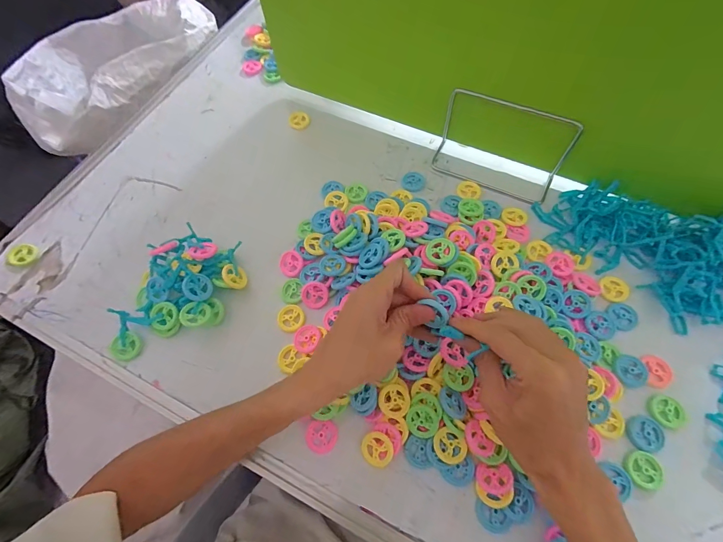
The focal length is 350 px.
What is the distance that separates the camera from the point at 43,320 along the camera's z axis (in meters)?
0.408

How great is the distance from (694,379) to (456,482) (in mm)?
258

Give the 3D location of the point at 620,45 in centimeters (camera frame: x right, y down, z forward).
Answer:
(30.1, -26.2, 40.8)

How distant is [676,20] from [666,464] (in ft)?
1.461

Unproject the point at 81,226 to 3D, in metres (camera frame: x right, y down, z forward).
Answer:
(-0.362, -0.058, 0.454)

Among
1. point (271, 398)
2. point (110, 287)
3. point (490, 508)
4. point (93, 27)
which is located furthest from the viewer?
point (93, 27)

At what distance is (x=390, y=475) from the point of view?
31.3cm

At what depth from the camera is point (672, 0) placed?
14.65 inches

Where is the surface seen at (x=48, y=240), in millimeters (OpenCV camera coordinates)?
(-398, -39, 447)

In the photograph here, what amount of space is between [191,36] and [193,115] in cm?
15.7

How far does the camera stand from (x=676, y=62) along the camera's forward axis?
0.377 meters

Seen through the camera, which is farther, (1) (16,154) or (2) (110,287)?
(1) (16,154)

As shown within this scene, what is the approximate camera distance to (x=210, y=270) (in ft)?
1.281

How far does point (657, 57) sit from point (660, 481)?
0.432m

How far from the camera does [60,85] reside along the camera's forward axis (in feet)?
2.216

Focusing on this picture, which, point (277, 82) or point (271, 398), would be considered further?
point (277, 82)

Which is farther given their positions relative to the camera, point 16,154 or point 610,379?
point 16,154

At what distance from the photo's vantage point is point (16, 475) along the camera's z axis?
25.23 inches

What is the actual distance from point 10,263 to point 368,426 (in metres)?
0.477

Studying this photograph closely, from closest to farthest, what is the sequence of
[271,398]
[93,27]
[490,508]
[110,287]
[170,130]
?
1. [271,398]
2. [490,508]
3. [110,287]
4. [170,130]
5. [93,27]

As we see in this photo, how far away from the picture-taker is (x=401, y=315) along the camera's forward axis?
0.942 ft

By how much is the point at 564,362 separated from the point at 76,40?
990mm

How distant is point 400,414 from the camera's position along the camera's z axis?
0.323 metres
